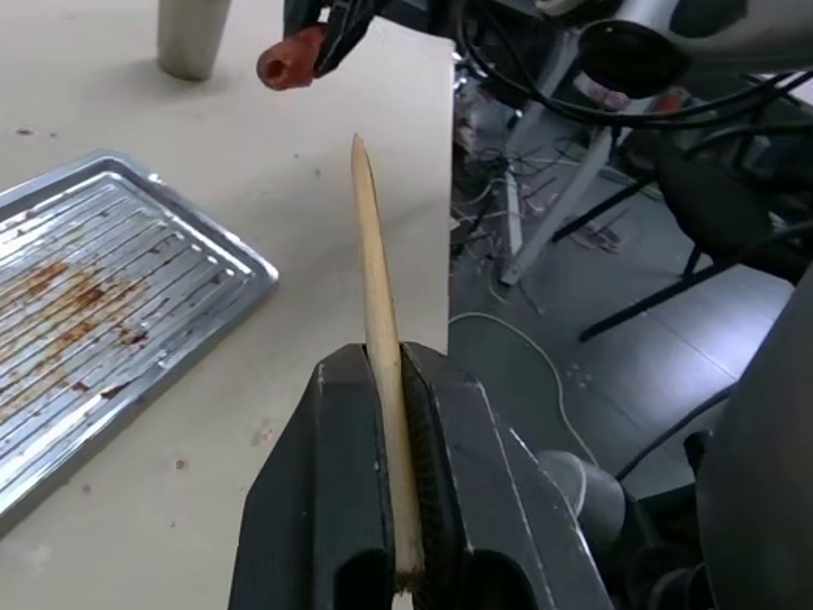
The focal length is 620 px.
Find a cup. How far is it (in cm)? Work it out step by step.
Position in the image: (195, 10)
Endpoints: (158, 13), (227, 15)
Apparent size = sqrt((227 - 158)^2 + (15 - 13)^2) = 69 px
True size: about 5.1 cm
Distance from the camera = focal length * true size / apparent size = 620 * 5.1 / 69 = 45.8 cm
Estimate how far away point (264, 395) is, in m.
0.296
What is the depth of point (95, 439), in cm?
24.7
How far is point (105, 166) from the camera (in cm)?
37.1
